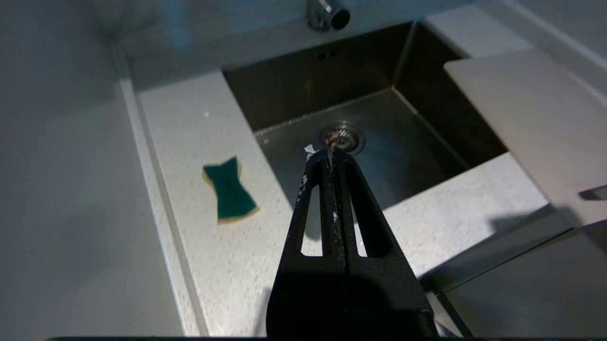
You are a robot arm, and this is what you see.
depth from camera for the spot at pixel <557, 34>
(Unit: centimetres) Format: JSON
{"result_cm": 65.7}
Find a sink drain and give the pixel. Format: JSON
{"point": [343, 136]}
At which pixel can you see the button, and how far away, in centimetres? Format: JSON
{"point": null, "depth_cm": null}
